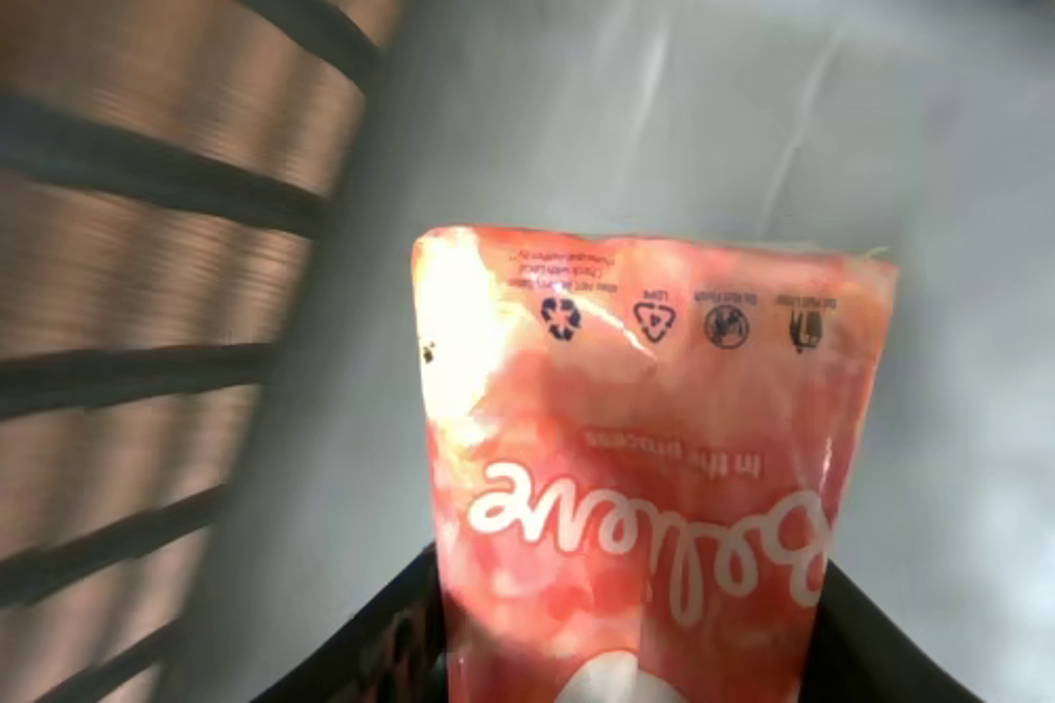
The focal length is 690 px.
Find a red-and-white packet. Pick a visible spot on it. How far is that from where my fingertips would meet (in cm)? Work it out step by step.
Where the fingertips would meet: at (618, 568), depth ≈ 9.5 cm
Red-and-white packet: at (649, 367), depth ≈ 6.6 cm
Forward = object depth - fingertip depth = 6.6 - 9.5 = -2.9 cm
Right of the fingertips ≈ 0.3 cm
Down from the fingertips ≈ -3.0 cm
Distance = √(forward² + right² + down²) = √((-2.9)² + 0.3² + (-3.0)²) = 4.2 cm
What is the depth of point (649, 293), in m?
0.066
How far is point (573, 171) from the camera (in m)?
0.166
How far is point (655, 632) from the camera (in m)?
0.069
